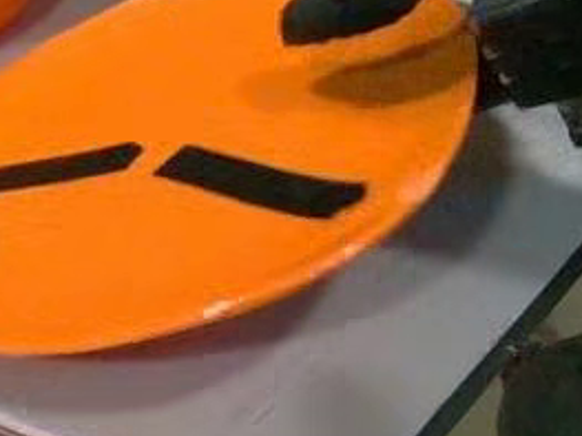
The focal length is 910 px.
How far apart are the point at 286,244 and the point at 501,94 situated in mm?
85

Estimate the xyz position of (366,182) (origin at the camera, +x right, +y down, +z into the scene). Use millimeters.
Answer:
(21, -10, 265)

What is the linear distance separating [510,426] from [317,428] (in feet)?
0.47

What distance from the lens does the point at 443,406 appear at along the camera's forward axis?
247mm

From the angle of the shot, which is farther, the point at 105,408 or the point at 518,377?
the point at 105,408

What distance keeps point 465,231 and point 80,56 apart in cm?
17.9

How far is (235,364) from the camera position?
0.855 feet

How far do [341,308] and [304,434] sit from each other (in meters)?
0.05

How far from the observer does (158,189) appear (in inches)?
11.88

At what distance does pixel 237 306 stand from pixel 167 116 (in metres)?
0.13

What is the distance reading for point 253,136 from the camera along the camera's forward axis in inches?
12.23

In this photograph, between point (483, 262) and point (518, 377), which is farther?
point (483, 262)

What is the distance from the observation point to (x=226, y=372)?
258mm

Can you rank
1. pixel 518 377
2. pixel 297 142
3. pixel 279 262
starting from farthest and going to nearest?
pixel 297 142
pixel 279 262
pixel 518 377

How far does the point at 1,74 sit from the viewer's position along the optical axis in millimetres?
377

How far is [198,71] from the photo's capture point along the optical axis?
0.35 m

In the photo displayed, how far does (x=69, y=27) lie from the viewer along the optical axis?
0.45m

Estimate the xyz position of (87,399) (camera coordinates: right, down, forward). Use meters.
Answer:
(-0.058, 0.052, 0.251)

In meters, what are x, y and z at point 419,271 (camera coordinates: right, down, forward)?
(0.039, 0.017, 0.290)

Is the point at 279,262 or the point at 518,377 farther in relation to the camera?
the point at 279,262

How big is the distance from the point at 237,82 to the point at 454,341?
131 millimetres

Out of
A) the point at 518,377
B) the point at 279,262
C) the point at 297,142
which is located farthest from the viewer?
the point at 297,142

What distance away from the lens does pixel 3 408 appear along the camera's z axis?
0.25 meters
